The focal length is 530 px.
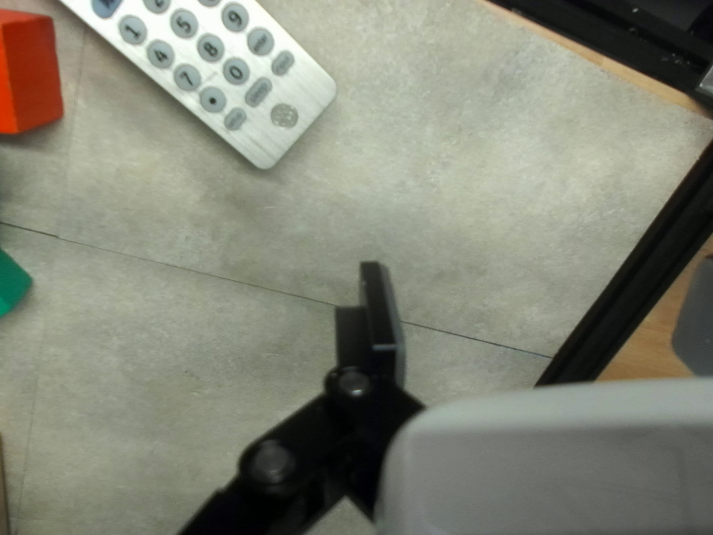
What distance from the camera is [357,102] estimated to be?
239 millimetres

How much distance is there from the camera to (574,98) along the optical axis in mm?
251

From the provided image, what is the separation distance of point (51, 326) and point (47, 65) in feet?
0.45

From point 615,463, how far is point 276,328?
0.24m

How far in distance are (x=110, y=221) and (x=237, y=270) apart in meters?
0.07

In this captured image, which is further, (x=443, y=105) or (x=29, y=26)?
(x=443, y=105)

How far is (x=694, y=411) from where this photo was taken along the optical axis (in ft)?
0.26

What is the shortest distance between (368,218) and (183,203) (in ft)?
0.30

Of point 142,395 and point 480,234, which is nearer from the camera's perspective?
point 480,234

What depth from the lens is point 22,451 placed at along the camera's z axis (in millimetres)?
321

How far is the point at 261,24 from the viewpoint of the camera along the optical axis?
0.20 metres

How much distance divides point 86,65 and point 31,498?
0.28m

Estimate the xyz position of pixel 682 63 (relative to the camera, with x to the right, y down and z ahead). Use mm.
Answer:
(149, -93, 248)

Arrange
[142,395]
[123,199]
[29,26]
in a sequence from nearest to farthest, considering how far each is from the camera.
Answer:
[29,26], [123,199], [142,395]

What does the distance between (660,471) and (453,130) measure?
0.20 meters

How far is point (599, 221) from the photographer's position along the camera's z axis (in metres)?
0.29

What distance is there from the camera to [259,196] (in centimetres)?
25.6

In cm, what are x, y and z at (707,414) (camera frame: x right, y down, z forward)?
(5.0, 2.1, 7.7)

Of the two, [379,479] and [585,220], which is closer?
[379,479]

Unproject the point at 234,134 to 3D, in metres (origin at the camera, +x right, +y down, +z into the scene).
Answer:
(-0.049, -0.053, 0.213)

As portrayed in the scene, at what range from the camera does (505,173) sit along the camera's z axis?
0.878 ft

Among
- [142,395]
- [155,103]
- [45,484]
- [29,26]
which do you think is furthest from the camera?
[45,484]

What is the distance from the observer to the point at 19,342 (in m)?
0.28
